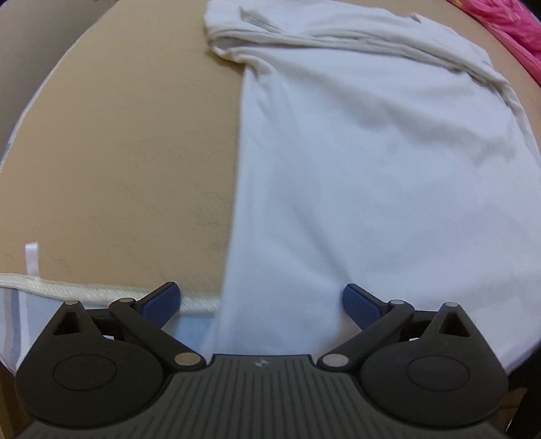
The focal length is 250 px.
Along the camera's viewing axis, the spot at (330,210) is 19.6 centimeters out.
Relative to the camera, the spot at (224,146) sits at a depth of 22.3 centimeters.
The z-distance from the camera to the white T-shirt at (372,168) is 20.8 centimeters.
